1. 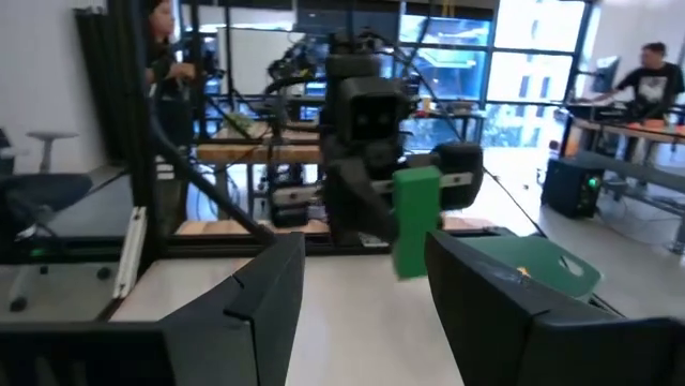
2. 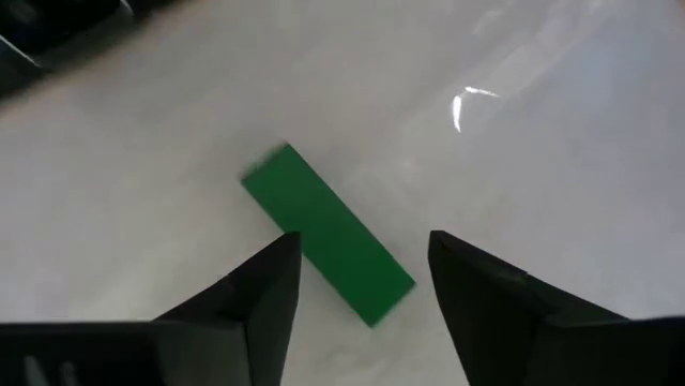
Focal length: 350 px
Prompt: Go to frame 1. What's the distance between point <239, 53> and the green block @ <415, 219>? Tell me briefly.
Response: About 7.1 feet apart.

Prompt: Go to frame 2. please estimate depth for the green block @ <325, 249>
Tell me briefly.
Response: The green block @ <325, 249> sits about 0.4 feet away.

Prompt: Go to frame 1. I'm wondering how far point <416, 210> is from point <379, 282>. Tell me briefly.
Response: Around 1.3 feet.

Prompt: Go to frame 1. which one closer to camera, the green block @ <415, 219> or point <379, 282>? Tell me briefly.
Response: The green block @ <415, 219> is nearer the lens.

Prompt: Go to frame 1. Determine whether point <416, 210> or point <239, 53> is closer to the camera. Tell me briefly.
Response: Should be point <416, 210>.

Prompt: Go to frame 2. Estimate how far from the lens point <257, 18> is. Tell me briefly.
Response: Close to 0.5 feet.

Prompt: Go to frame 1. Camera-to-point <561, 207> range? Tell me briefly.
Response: That's 10.6 feet.

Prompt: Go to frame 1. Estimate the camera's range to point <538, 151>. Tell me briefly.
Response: Somewhere near 14.4 feet.

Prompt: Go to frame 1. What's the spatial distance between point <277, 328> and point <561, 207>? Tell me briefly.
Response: roughly 12.4 feet

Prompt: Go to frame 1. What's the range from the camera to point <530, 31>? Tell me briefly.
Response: Close to 13.9 feet.

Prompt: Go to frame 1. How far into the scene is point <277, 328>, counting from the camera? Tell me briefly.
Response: It's about 0.2 feet away.

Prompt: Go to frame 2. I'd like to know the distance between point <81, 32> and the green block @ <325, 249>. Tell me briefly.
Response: I'd say 0.4 feet.

